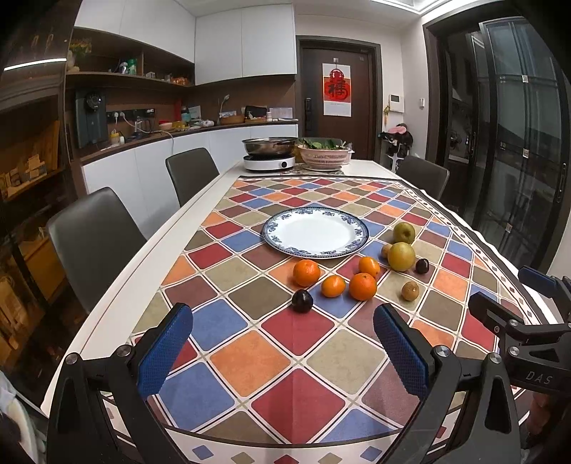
- Find the depth of the steel pan located at x=269, y=147. Report lengths in inches. No need to be exact. Spell it out.
- thirty-six inches
- Distance, the steel pan located at x=269, y=147 to the small brown fruit located at x=409, y=290? Report lengths in inches. No need to be exact. Spell it out.
- thirty-three inches
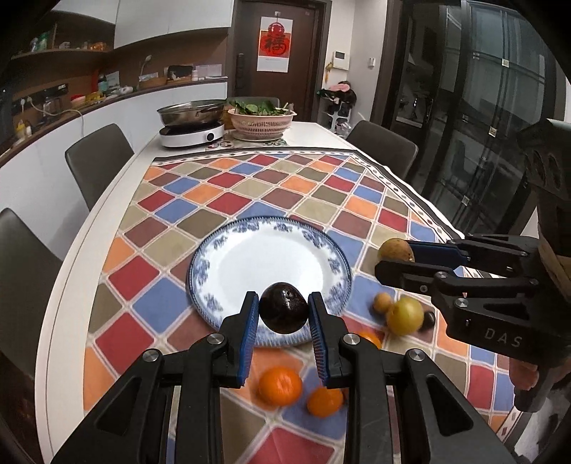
- Find the depth of the dark avocado located at x=284, y=312. Report lengths in inches. No need to be exact. Spell it out.
- four inches
- Distance, the point at x=296, y=102 to the dark avocado located at x=284, y=312? Report lengths in inches. No need to be exact. Spell it out.
- one hundred inches
